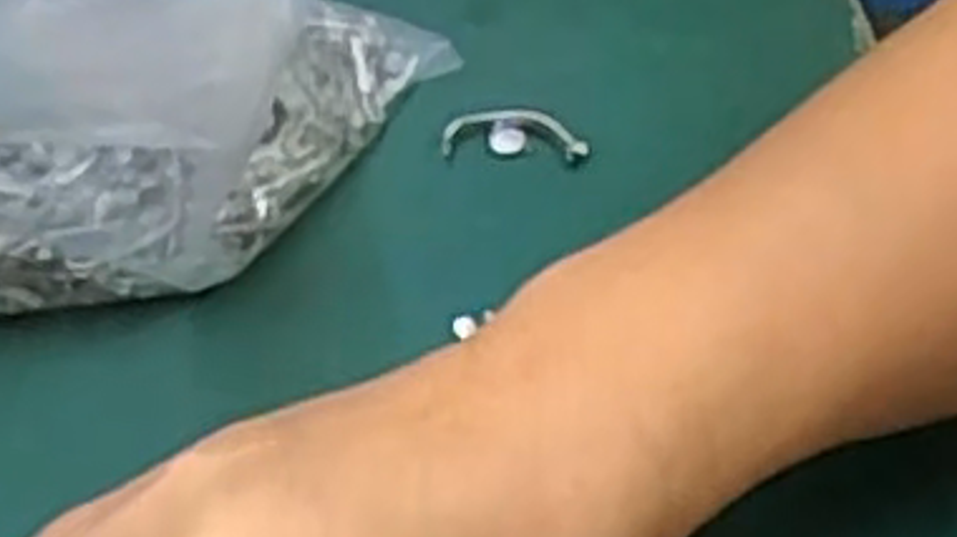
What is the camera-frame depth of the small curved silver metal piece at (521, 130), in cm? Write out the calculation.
Edge pixels: (441, 135), (588, 144)
Real size across the line of sight ≈ 3.7 cm
Size in the image = √((588 − 441)² + (144 − 135)²) = 147 px
Focal length ≈ 1580 px
Depth = focal length × real size / size in the image = 1580 × 3.7 / 147 = 39.8 cm
